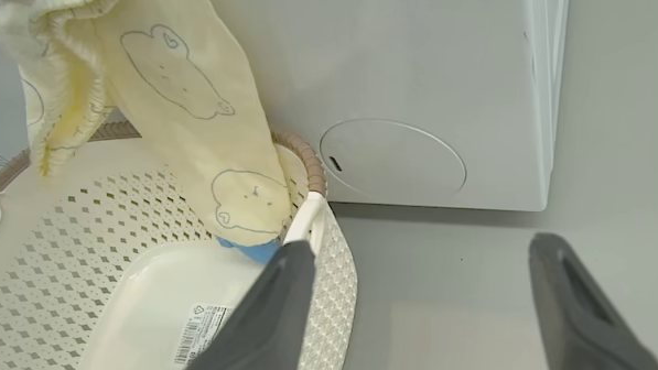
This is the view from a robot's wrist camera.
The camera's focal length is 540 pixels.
Input: is the round cover at pixel (x=391, y=156) closer than 20 centimeters to the camera
Options: No | Yes
Output: No
Input: Please tell me the depth of the clothes at pixel (x=161, y=64) as seen from the camera.
Options: 34.2 centimeters | 19.4 centimeters
Output: 34.2 centimeters
Input: Estimate the camera's range to the spot at (x=116, y=301).
Options: 53.2 centimeters | 36.3 centimeters | 78.1 centimeters
Output: 53.2 centimeters
